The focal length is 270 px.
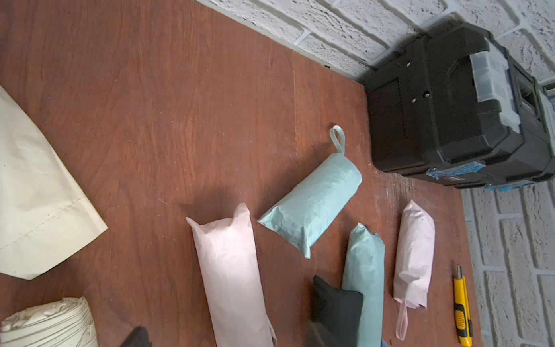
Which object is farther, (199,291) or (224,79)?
(224,79)

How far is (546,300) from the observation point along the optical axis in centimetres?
68.7

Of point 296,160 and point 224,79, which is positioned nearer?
point 224,79

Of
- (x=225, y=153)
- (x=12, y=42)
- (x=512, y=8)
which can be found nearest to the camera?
(x=12, y=42)

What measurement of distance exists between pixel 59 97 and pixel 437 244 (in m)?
0.73

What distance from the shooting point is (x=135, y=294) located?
0.24m

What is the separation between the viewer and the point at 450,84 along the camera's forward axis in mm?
468

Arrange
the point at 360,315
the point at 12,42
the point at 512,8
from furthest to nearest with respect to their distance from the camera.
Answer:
the point at 512,8 → the point at 360,315 → the point at 12,42

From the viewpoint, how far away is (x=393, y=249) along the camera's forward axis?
544 millimetres

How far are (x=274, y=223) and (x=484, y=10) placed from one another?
0.46 meters

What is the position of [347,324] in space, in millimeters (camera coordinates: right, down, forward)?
(89, 187, 371)

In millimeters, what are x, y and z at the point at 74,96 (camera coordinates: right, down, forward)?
(-203, -73, 238)

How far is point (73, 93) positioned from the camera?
238mm

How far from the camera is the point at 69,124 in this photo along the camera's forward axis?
0.758 ft

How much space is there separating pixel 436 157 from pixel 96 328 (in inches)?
19.82

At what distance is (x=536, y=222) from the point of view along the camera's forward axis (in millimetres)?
719

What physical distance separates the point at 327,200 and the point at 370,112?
0.27m

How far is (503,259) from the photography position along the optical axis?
74.7 centimetres

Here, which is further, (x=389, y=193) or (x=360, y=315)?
(x=389, y=193)

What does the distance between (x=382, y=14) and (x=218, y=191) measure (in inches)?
14.82

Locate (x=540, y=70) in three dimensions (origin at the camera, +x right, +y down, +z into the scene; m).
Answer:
(0.534, -0.199, 0.674)

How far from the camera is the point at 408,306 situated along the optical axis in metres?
0.53

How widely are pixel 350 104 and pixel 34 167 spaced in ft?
1.62
